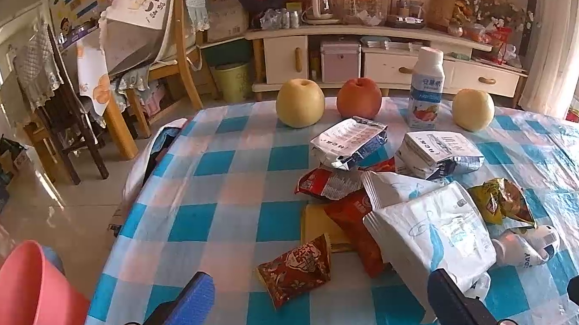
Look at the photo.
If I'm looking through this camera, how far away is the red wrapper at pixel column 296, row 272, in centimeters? 21.2 centimeters
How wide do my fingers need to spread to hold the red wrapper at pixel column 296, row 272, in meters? 0.038 meters
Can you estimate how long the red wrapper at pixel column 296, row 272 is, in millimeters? 64 millimeters
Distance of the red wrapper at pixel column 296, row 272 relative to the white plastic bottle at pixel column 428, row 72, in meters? 0.339 meters
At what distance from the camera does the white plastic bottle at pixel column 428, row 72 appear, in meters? 0.340 meters
